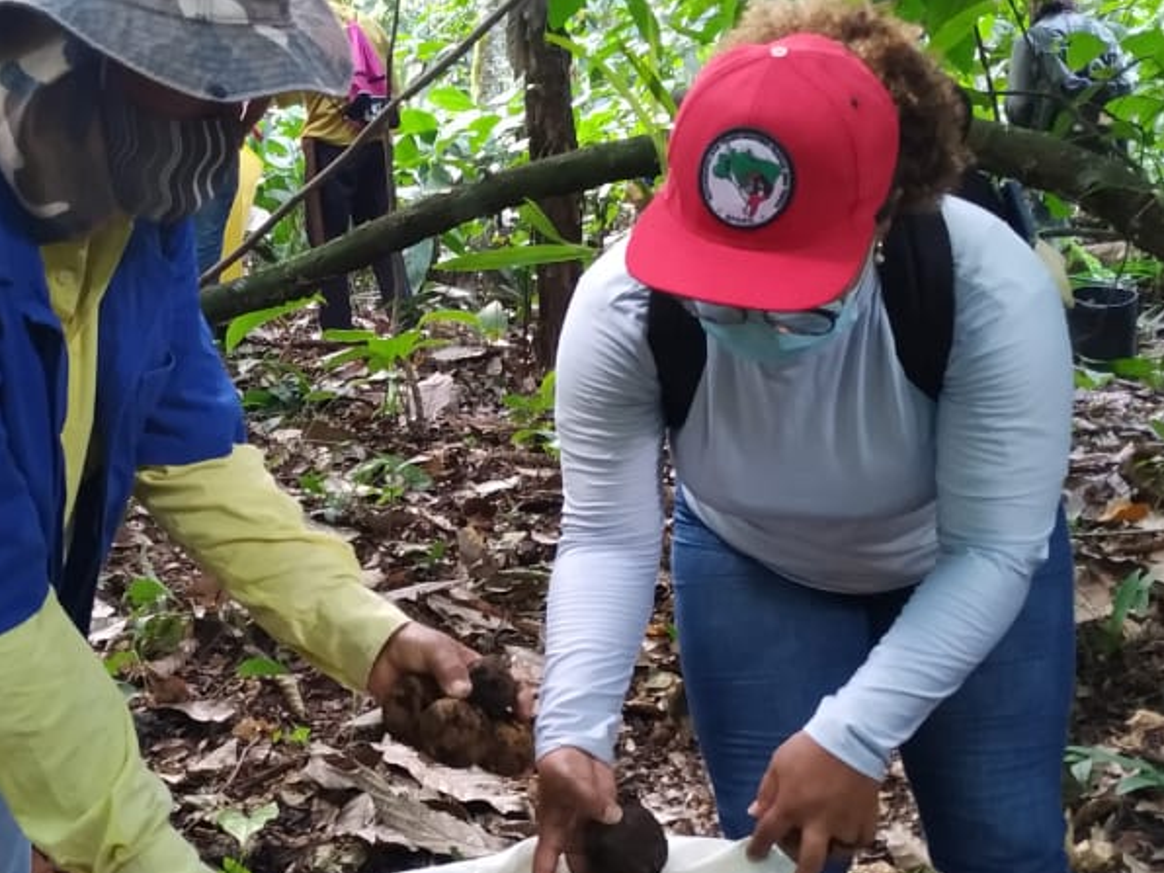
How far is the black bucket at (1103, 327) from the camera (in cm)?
565.6
